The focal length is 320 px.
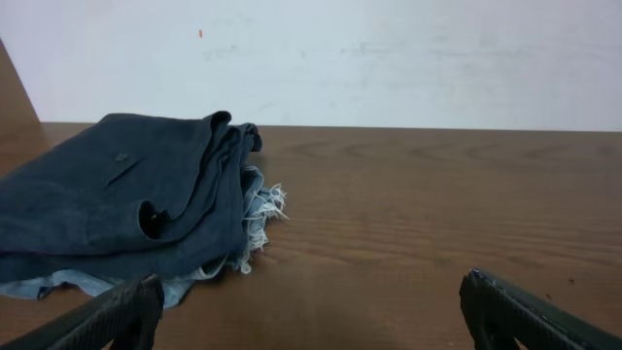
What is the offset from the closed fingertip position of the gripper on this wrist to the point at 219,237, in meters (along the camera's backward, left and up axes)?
(-0.160, 0.076, -0.017)

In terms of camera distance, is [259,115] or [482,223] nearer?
[482,223]

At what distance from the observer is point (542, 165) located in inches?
19.36

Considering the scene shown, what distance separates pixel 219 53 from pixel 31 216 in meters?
0.402

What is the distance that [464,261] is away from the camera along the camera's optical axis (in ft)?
1.061

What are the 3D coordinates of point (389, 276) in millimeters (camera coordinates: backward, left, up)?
(-307, -74, -98)

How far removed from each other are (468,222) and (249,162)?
1.044 feet

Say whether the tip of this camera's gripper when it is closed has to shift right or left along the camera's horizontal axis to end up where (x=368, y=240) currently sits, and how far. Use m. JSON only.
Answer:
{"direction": "right", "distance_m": 0.062}

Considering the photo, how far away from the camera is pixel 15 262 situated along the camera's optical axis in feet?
0.834

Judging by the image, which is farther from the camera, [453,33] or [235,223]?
[453,33]

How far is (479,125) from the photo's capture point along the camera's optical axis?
60.5 centimetres

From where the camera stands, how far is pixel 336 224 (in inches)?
14.59

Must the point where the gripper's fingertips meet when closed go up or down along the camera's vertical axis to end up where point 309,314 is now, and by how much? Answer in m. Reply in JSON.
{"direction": "down", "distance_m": 0.086}

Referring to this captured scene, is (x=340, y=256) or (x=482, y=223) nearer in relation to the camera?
(x=340, y=256)

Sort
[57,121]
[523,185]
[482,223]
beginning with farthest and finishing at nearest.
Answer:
[57,121] → [523,185] → [482,223]

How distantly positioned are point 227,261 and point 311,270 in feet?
0.266

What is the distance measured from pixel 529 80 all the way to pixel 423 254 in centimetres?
43.5

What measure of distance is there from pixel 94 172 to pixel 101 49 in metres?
0.349

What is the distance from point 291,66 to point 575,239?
1.561 ft

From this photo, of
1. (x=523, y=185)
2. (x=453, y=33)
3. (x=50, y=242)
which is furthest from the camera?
(x=453, y=33)

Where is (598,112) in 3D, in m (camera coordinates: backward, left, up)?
(-0.586, -0.534, 0.119)

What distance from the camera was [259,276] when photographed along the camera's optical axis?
30.5 cm

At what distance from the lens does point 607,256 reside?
0.331m

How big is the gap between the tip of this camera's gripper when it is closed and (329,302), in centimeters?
20.2

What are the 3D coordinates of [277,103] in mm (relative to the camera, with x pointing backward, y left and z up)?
(-595, 68, 135)

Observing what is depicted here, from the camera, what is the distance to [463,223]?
37.4 centimetres

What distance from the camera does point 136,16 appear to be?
525 millimetres
